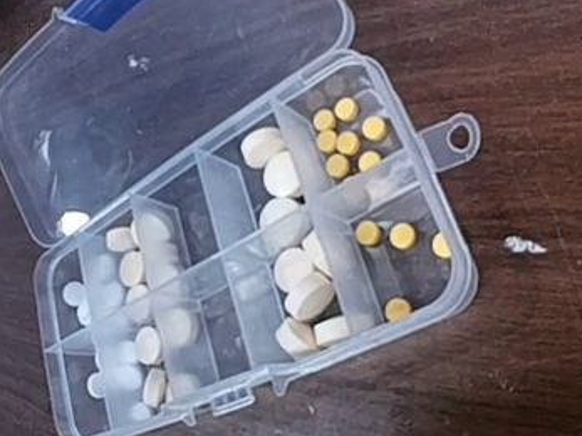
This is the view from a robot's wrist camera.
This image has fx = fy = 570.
- Can you see the lid? True or false?
- True.
- At which pixel can you see any pills, and how far away, in centimeters?
- (294, 275), 13 centimetres
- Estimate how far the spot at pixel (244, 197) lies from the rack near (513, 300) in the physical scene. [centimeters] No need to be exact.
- There isn't a rack in this view.
